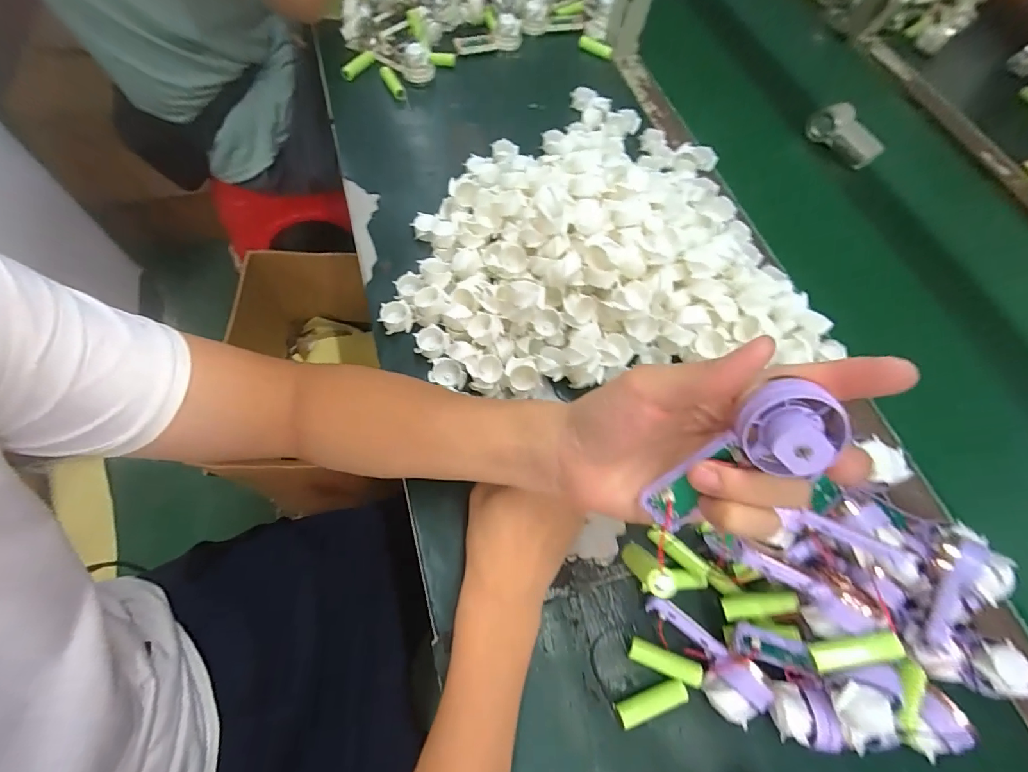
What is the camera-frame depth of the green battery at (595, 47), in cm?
64.5
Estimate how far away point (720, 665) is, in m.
0.289
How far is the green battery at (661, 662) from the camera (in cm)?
31.7
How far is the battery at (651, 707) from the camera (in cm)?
30.7
